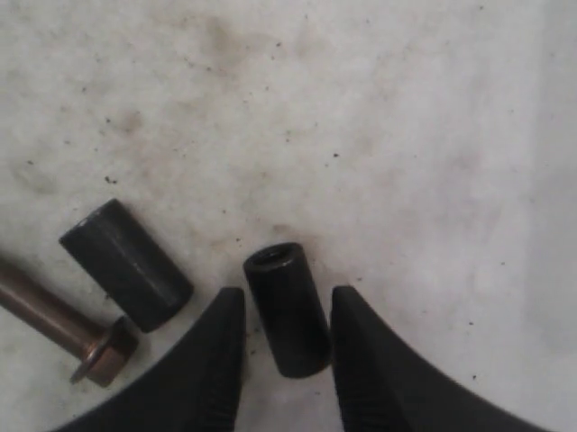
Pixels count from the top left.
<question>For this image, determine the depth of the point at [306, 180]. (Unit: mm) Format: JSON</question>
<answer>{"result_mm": 127}</answer>
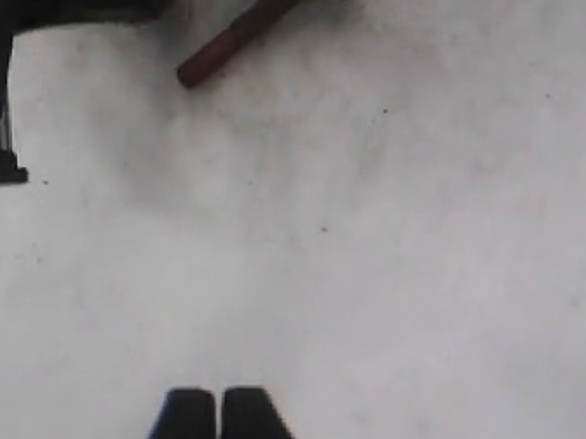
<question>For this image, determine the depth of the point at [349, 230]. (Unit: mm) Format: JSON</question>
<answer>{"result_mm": 298}</answer>
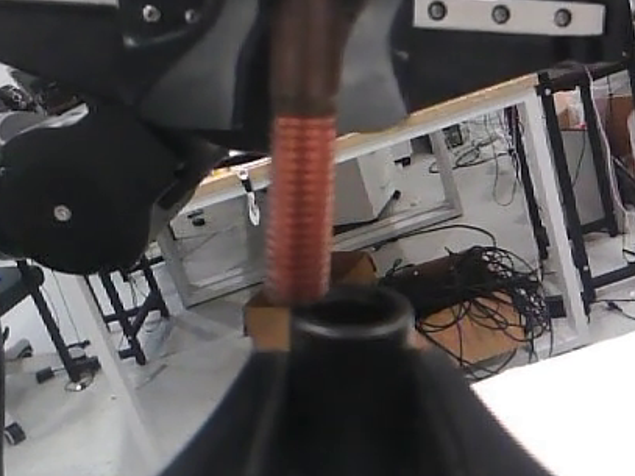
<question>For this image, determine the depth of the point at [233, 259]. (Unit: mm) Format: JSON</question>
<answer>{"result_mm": 3280}</answer>
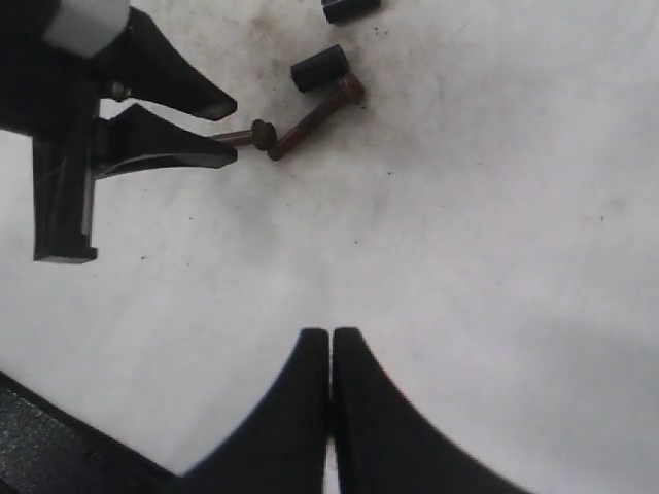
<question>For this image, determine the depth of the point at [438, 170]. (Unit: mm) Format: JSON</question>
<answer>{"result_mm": 290}</answer>
